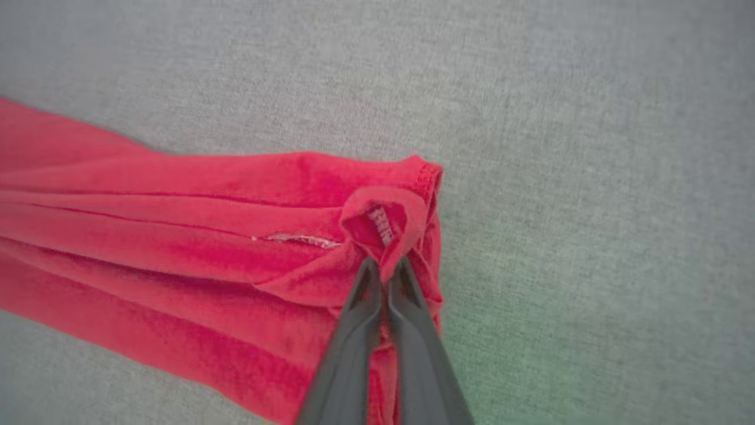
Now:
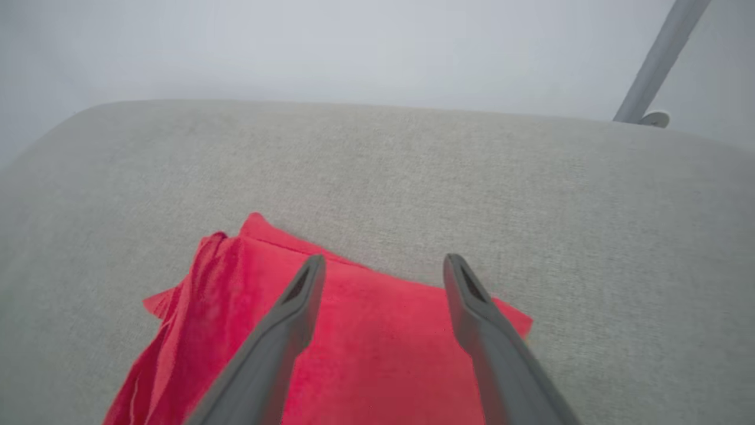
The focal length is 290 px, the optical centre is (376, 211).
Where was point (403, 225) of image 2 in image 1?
[362, 56]
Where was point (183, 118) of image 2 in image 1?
out of view
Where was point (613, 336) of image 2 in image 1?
[660, 226]
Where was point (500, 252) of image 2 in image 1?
[510, 99]
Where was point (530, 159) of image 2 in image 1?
out of view
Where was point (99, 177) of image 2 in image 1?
out of view
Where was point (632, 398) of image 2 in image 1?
[668, 313]
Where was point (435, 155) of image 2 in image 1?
out of view
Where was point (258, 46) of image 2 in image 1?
out of view
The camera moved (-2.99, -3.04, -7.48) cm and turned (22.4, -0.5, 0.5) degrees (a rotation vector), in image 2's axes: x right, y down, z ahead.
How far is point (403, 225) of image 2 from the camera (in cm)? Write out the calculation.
Same point in image 1: (362, 56)
Lens distortion: small
With the camera's turn undone = (362, 56) rotated by (-22.4, 0.5, -0.5) degrees = (365, 182)
Disparity in y = 182 - 225 = -43 px
Pixels from centre = 182 - 211 = -29 px
Depth = (focal length * move down - pixels from centre * move ahead) / disparity = (290 * (-3.04) - (-29) * (-7.48)) / (-43) = (-881.6 - 216.92) / (-43) = -1098.52 / (-43) = 25.5 cm
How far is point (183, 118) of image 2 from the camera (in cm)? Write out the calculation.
Same point in image 1: out of view, so can't triangulate
Depth by eye ≈ 43.4 cm
